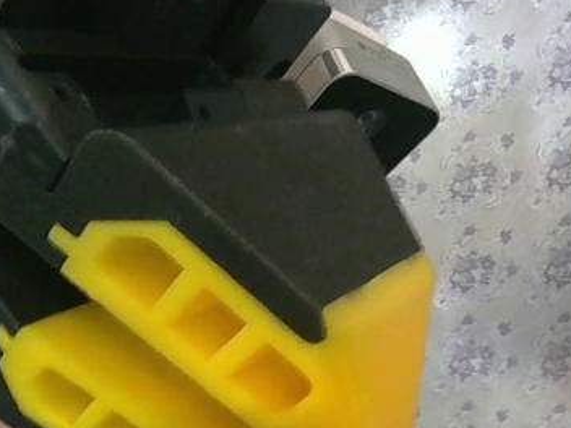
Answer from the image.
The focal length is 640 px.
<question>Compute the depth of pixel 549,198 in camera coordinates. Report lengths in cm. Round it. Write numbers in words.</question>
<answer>Fifty-two centimetres.</answer>
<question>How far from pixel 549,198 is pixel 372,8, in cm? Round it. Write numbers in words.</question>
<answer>Twenty-four centimetres.</answer>
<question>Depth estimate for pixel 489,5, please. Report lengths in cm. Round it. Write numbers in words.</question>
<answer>Fifty-four centimetres.</answer>
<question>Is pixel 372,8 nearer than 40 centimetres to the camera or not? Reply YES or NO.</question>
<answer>NO.</answer>
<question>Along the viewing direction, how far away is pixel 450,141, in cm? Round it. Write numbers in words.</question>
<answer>Fifty-six centimetres.</answer>
